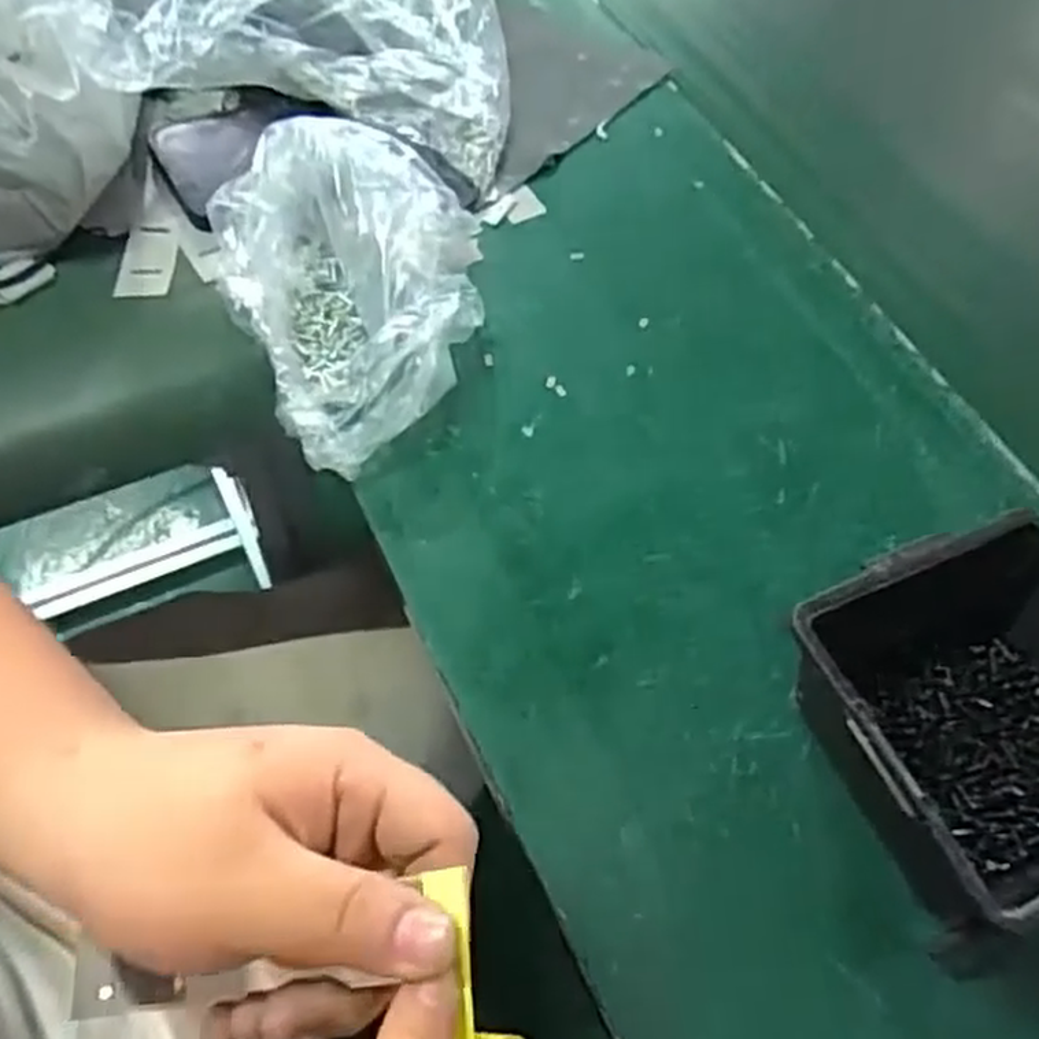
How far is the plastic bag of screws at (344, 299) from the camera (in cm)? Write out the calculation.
Edges: (344, 120), (347, 480)
Physical span ≈ 16.5 cm
Span in the image = √((347 - 344)² + (480 - 120)²) = 360 px
Focal length ≈ 980 px
Depth = focal length × physical span / span in the image = 980 × 16.5 / 360 = 44.9 cm
